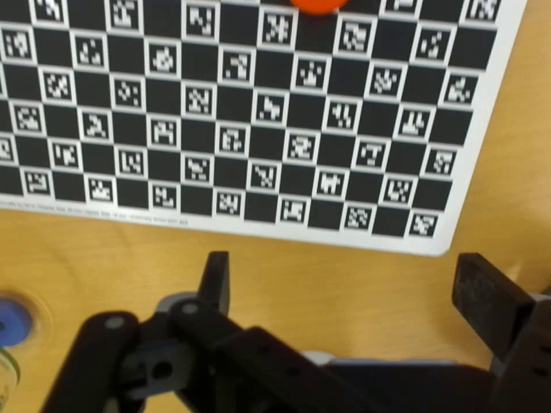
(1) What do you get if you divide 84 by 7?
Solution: 12
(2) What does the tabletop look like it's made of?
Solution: Wood, or a wood-look surface.
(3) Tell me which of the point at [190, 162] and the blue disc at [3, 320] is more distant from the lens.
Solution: blue disc at [3, 320]
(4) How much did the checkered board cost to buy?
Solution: Can't tell from the photo.
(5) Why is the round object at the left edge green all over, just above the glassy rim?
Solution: It's actually blue, not green.
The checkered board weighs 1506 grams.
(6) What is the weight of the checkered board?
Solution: The checkered board weighs 1506 grams.
